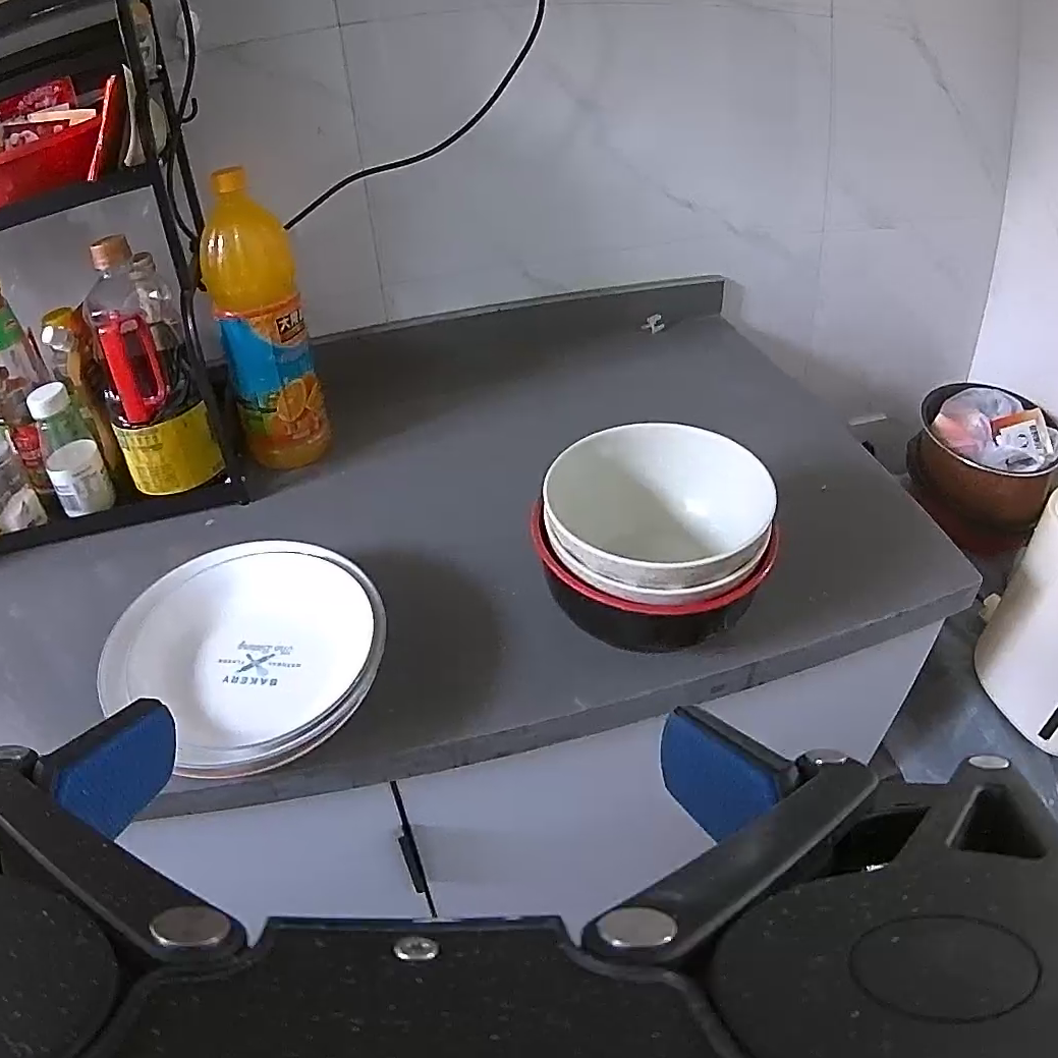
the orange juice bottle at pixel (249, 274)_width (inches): 3
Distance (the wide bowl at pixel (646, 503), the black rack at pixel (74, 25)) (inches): 27
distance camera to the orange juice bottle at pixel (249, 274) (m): 0.60
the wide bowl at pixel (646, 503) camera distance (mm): 537
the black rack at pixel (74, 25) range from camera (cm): 56
